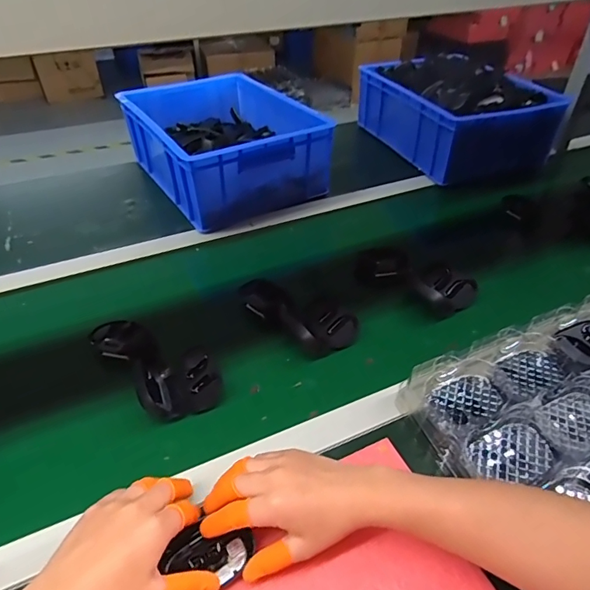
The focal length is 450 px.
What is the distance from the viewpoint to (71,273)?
0.719 meters

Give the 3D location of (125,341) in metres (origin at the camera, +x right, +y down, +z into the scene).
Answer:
(-0.221, 0.060, 0.594)

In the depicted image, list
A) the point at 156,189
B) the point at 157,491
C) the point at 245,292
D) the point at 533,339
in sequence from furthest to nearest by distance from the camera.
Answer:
the point at 156,189 > the point at 245,292 > the point at 533,339 > the point at 157,491

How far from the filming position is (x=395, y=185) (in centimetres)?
99.1

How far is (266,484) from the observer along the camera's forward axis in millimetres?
386

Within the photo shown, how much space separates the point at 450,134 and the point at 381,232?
23.2 cm

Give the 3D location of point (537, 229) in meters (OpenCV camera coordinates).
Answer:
(0.484, -0.131, 0.902)

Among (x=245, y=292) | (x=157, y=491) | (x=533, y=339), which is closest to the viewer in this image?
(x=157, y=491)

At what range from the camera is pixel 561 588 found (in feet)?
1.094

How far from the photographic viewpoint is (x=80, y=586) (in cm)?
32.4

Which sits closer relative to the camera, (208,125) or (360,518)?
(360,518)

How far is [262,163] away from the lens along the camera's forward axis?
0.798 m

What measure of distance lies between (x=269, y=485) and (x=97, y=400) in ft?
1.048

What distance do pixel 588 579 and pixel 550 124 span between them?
831 millimetres

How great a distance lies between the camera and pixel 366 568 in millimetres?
408

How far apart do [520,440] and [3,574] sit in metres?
0.515

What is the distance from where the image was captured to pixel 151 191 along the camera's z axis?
0.959 meters

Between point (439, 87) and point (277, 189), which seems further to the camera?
point (439, 87)

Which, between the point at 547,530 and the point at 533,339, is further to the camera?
the point at 533,339

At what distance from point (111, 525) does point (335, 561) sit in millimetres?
199

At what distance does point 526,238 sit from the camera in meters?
0.921

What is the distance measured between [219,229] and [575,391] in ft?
1.973

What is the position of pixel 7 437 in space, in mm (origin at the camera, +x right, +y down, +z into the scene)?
(-342, 170, 543)
